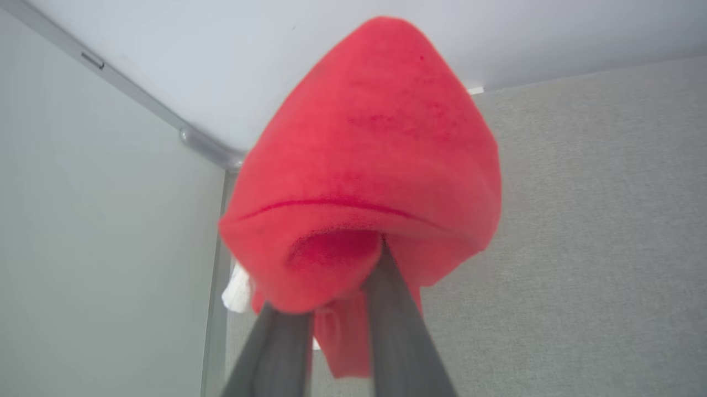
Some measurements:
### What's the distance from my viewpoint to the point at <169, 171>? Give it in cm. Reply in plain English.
Seen from the camera, the point at <169, 171> lies at a depth of 56.7 cm.

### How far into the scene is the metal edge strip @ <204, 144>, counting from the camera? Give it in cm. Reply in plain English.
In camera coordinates, the metal edge strip @ <204, 144> has a depth of 66.5 cm.

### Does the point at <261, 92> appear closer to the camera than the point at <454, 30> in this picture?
No

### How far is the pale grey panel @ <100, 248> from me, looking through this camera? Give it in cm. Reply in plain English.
In this image, the depth of the pale grey panel @ <100, 248> is roughly 41.2 cm.

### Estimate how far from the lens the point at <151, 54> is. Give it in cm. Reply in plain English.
Relative to the camera, the point at <151, 54> sits at a depth of 45.2 cm.

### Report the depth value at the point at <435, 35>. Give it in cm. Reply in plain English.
Along the camera's viewing axis, the point at <435, 35> is 45.1 cm out.

